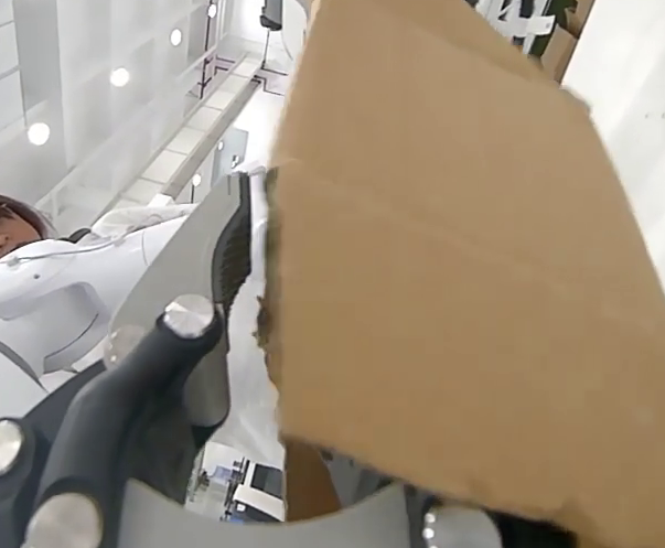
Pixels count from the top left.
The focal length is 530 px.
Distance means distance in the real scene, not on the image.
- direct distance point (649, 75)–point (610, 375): 42.1 centimeters
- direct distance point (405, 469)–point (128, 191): 646.4 centimeters
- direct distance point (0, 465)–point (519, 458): 6.6 centimeters
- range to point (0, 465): 6.8 centimeters
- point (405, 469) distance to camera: 6.9 centimeters
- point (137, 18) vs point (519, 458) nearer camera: point (519, 458)
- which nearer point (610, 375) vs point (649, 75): point (610, 375)
